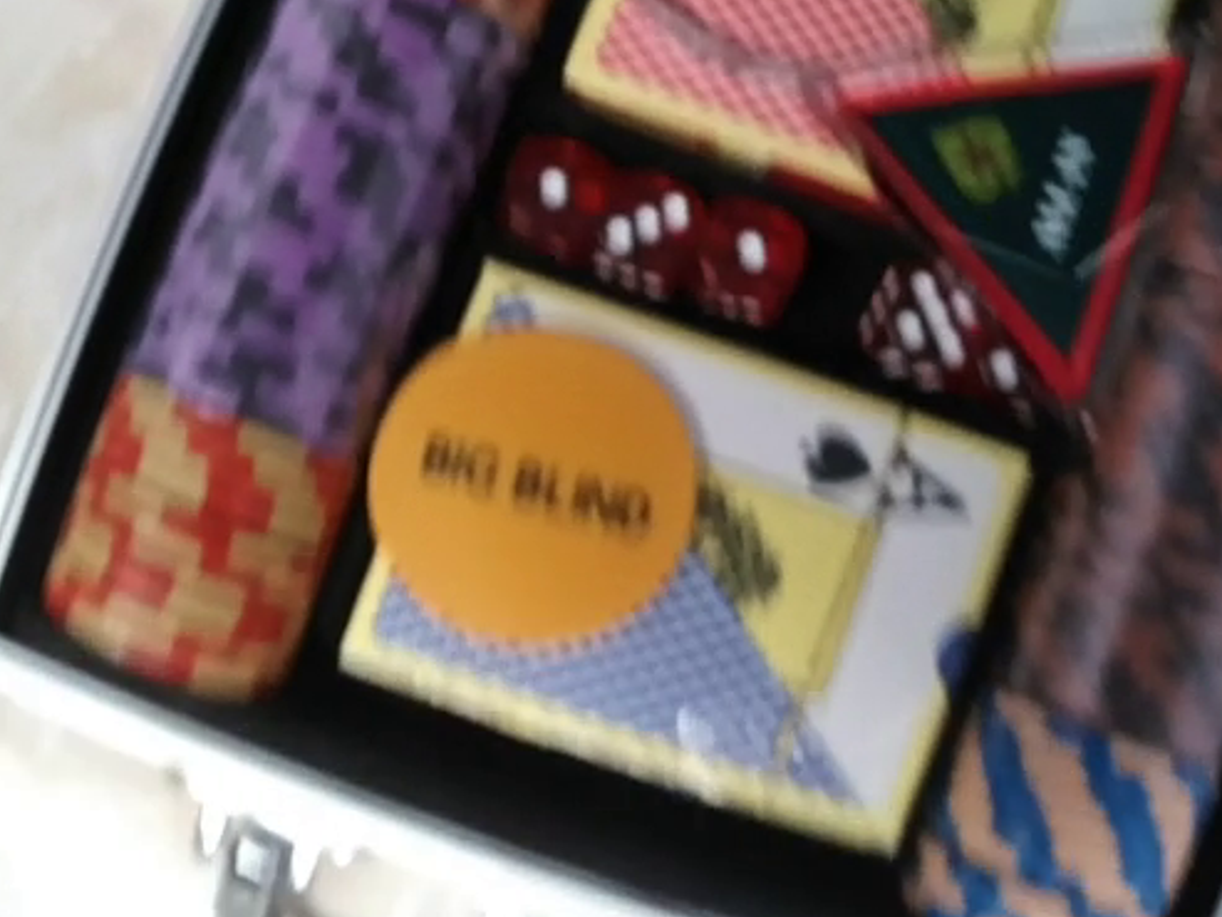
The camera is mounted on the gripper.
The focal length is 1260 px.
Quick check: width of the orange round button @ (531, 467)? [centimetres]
4.8 centimetres wide.

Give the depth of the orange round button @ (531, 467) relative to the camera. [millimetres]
Its depth is about 186 millimetres.

